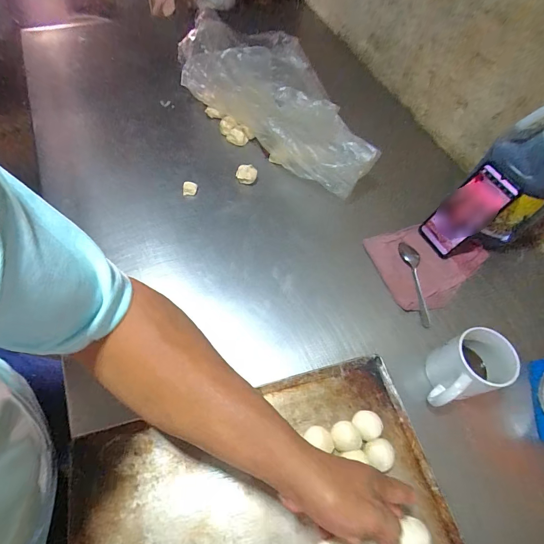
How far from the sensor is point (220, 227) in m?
0.649

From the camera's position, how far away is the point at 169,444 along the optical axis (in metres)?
0.452

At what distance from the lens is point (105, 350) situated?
0.964 ft

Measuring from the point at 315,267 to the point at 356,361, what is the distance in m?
0.180

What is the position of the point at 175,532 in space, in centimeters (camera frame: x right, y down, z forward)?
(-11.6, 31.4, 40.8)

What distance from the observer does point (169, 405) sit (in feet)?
0.968

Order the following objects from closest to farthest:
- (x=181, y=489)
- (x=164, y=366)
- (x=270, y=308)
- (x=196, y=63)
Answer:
(x=164, y=366), (x=181, y=489), (x=270, y=308), (x=196, y=63)

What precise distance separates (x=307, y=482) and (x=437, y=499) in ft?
0.883

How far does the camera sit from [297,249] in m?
0.631

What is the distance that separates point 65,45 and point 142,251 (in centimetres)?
75.1

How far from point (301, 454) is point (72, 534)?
12.77 inches

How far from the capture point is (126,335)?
0.288 m

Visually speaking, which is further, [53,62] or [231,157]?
[53,62]

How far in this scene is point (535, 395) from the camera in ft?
1.711

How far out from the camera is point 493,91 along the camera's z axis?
0.679m

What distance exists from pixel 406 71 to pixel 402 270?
21.57 inches

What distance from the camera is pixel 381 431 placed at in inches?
18.34

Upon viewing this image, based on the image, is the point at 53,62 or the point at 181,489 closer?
the point at 181,489

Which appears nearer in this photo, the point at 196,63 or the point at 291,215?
the point at 291,215

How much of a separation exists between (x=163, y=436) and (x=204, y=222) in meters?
0.375

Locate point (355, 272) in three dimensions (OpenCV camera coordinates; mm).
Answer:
(151, 1, 611)

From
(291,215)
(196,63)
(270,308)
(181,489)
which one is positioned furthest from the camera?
(196,63)

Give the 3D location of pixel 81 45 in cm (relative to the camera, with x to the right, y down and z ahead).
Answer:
(-52.0, -61.9, 92.6)
